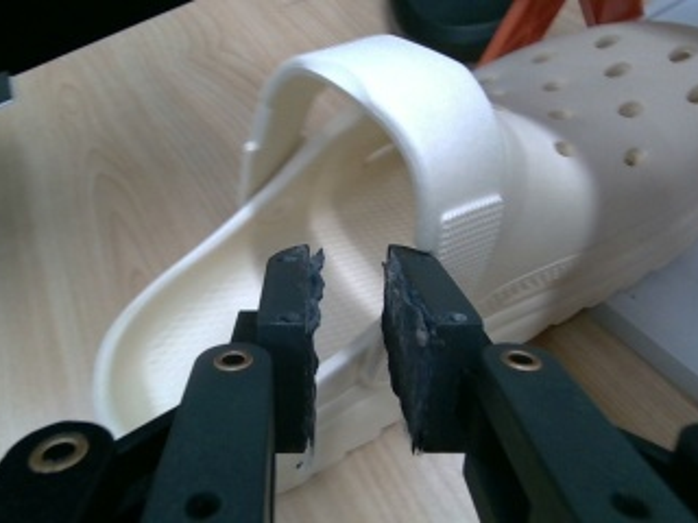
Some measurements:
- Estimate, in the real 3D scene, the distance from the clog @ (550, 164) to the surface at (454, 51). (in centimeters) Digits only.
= 18.1
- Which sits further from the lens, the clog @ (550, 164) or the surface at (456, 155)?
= clog @ (550, 164)
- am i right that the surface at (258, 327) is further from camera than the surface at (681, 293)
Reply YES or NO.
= NO
